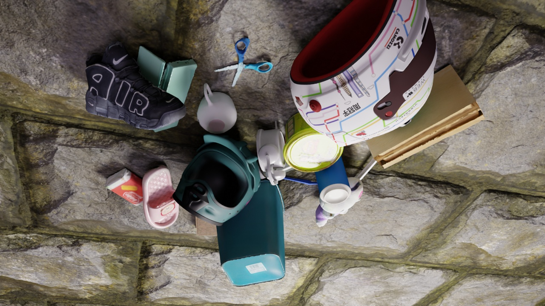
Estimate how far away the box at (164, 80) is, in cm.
86.3
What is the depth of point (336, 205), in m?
1.085
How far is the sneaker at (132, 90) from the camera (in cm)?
77.3
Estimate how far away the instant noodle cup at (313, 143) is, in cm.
96.1
